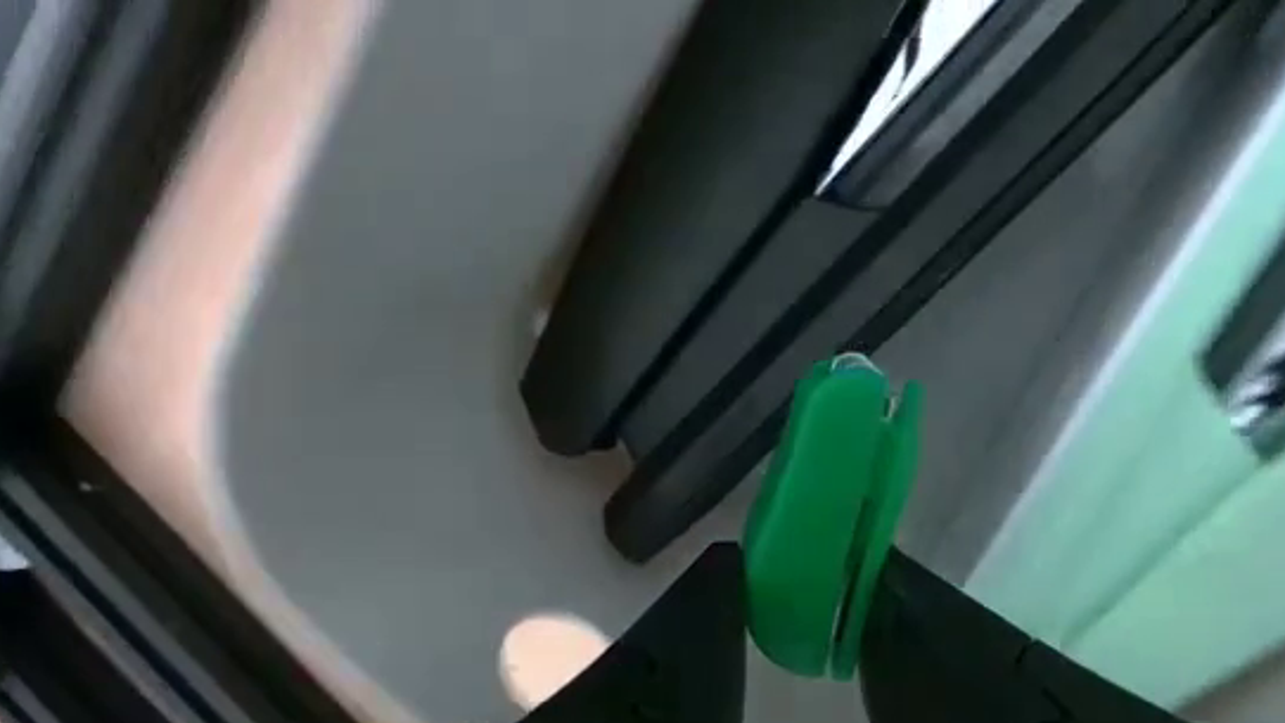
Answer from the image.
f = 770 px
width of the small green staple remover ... 17 mm
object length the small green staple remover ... 38 mm
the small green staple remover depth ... 93 mm
